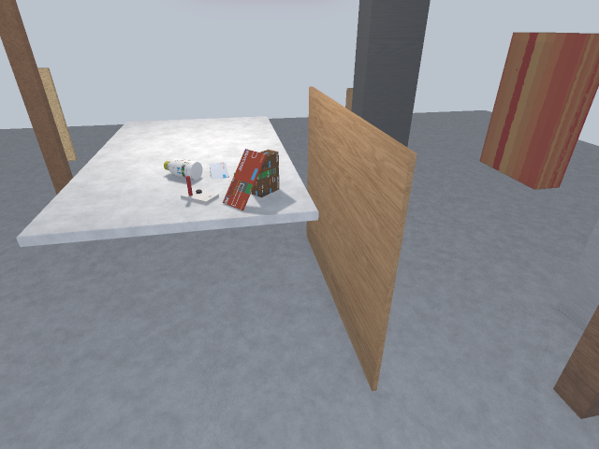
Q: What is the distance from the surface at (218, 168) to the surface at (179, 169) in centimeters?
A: 12.7
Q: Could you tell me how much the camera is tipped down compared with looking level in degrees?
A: 29
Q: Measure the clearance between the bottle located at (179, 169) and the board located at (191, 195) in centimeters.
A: 7.5
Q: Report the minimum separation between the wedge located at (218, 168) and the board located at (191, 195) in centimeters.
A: 10.3
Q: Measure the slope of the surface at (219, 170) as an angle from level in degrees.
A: 32
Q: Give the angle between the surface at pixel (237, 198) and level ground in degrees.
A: 52
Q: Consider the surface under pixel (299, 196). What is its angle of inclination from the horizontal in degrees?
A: 0
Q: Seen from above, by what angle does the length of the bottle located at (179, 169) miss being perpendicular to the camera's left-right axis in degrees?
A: 66
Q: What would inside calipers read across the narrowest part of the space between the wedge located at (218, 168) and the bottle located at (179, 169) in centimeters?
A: 2.5
